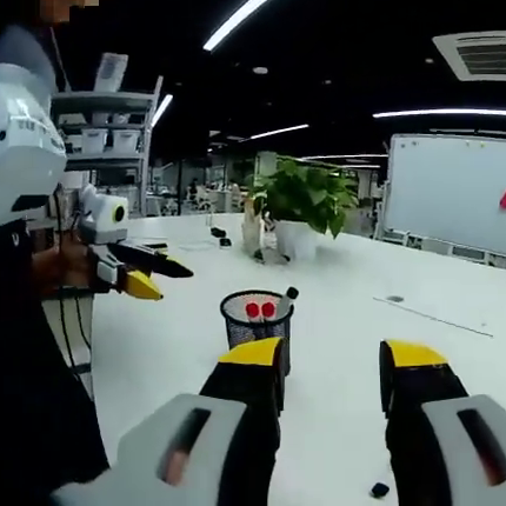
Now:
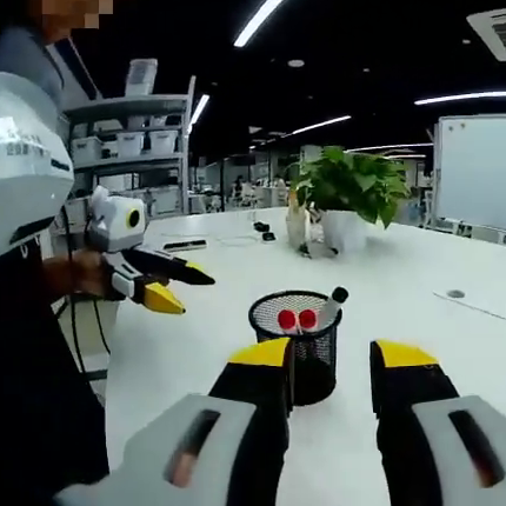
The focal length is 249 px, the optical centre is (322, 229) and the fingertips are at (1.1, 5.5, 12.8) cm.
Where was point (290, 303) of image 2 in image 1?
[251, 299]
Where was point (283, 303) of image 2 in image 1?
[246, 299]
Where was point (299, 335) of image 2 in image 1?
[261, 323]
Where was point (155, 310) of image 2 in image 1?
[137, 296]
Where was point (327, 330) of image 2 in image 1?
[282, 319]
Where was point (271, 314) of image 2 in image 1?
[239, 306]
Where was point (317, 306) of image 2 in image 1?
[274, 301]
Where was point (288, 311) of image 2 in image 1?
[253, 304]
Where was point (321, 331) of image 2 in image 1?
[278, 320]
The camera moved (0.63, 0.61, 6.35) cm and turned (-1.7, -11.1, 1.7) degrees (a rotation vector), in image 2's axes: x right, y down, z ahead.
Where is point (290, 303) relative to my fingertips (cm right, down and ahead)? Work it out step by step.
In image 1: (251, 299)
Lens distortion: too large to triangulate
Estimated depth ≈ 26.9 cm
Right of the camera ≈ -3.7 cm
Down from the camera ≈ 8.3 cm
Offset = (right, down, depth) - fingertips = (-3.7, 8.3, 26.9) - (1.1, 5.5, 12.8) = (-4.8, 2.8, 14.1) cm
Between the fingers? no
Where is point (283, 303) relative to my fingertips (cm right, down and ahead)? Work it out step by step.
In image 1: (246, 299)
Lens distortion: too large to triangulate
Estimated depth ≈ 26.6 cm
Right of the camera ≈ -4.4 cm
Down from the camera ≈ 8.2 cm
Offset = (right, down, depth) - fingertips = (-4.4, 8.2, 26.6) - (1.1, 5.5, 12.8) = (-5.5, 2.7, 13.8) cm
Between the fingers? no
